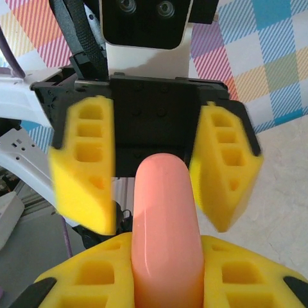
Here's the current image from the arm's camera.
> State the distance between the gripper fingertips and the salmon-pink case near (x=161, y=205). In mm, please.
27 mm
